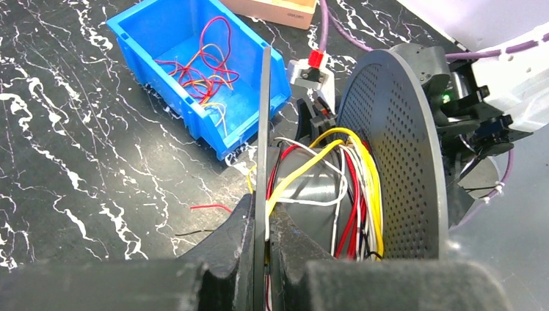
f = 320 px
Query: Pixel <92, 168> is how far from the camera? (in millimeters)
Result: 468 mm.
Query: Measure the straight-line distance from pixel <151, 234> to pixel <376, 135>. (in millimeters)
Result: 381 mm.
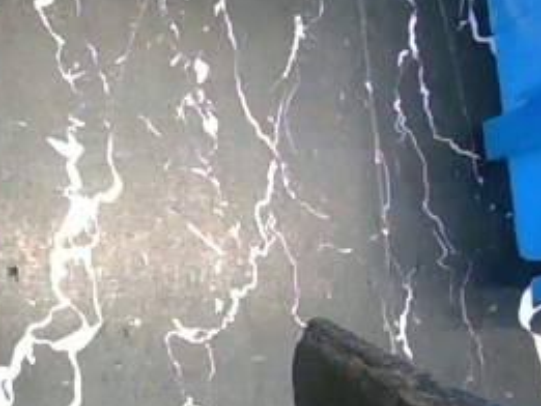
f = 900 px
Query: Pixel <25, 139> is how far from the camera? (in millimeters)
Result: 325 mm.
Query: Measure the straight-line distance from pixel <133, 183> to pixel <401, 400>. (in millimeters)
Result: 238 mm.
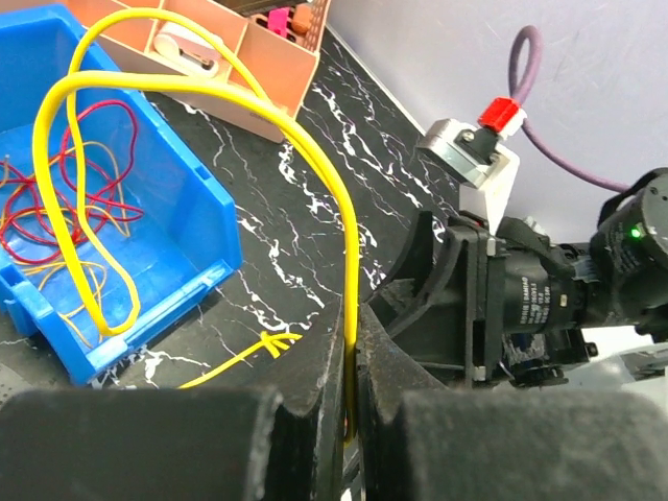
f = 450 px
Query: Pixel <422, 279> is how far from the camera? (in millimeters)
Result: 314 mm.
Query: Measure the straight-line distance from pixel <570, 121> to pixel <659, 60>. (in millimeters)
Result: 118 mm.
